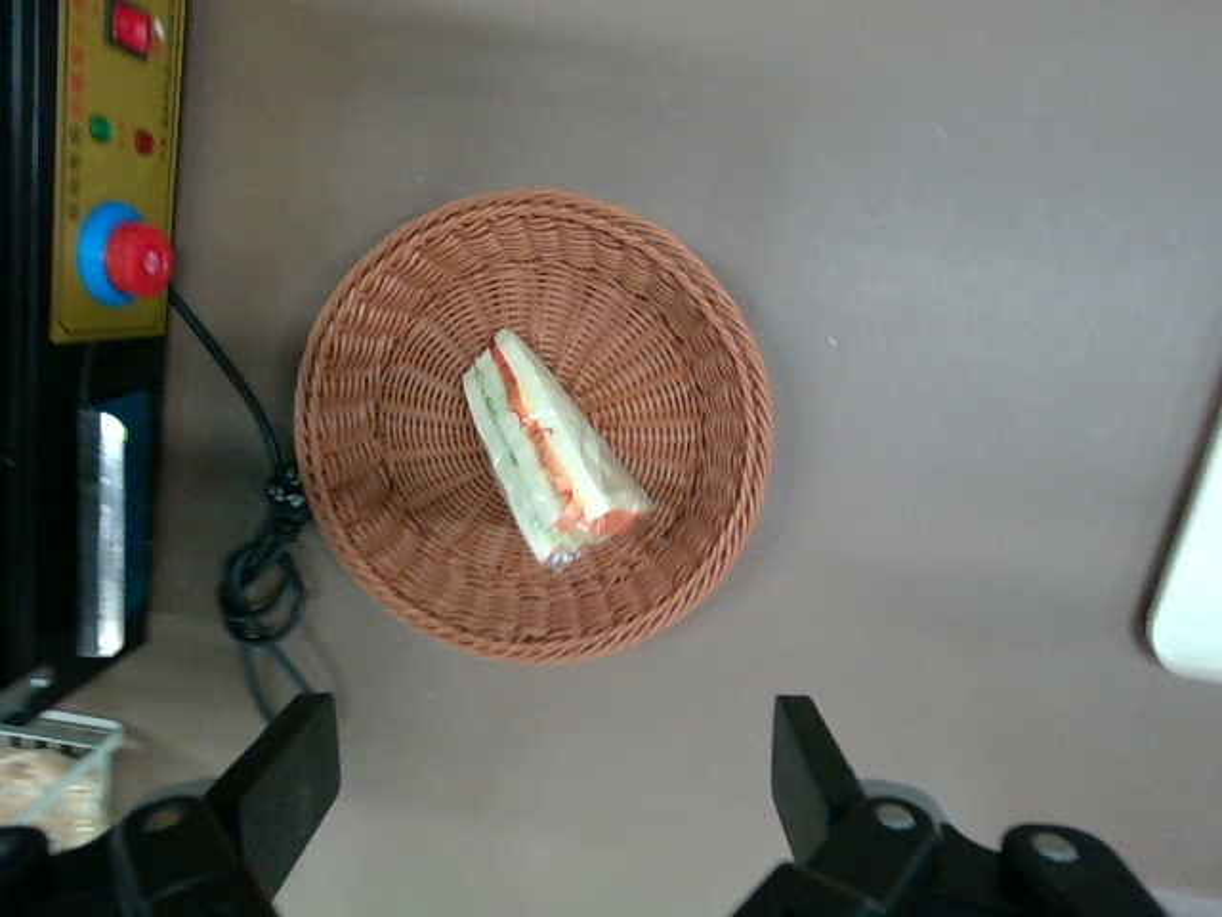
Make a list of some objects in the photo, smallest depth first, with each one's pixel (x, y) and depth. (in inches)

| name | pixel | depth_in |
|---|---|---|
| black yellow control box | [119, 71] | 15.5 |
| wrapped sandwich | [564, 488] | 15.5 |
| brown wicker basket | [646, 339] | 18.6 |
| clear plastic container | [56, 768] | 22.0 |

